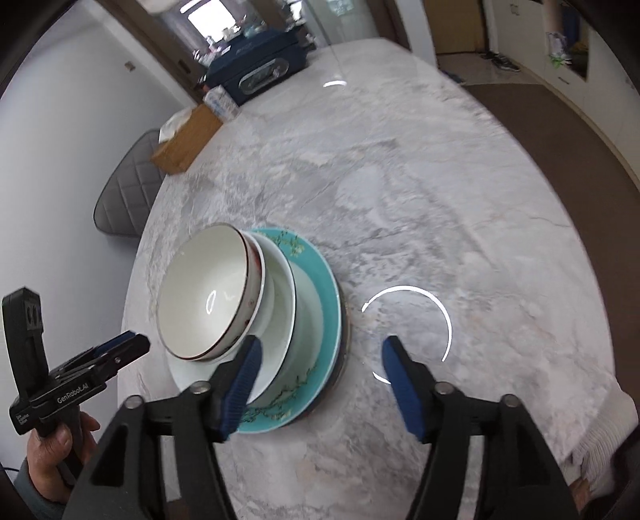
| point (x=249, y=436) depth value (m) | 0.210 |
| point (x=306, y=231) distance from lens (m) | 0.276 |
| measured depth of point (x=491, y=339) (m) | 0.161 |
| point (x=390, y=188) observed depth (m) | 0.254 |
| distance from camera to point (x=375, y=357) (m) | 0.196 |
